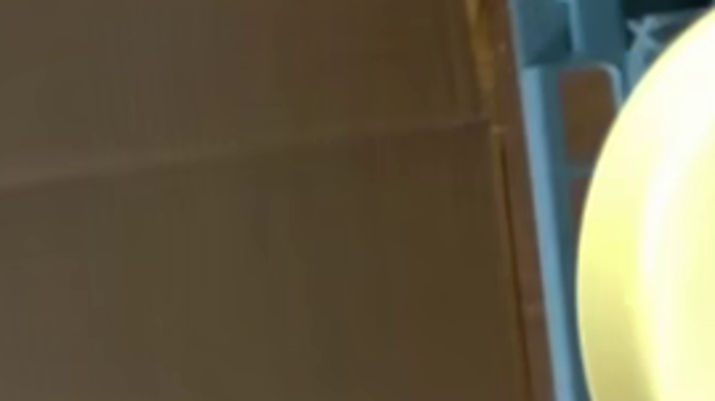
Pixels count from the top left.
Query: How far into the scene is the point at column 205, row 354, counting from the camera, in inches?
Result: 18.6
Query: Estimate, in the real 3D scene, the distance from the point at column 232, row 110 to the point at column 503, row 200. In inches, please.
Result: 7.0
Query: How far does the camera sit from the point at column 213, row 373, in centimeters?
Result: 47.4
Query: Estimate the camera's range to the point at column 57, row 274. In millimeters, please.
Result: 444
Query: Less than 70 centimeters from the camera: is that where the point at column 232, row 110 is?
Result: Yes.
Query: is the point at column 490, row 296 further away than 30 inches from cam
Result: No.
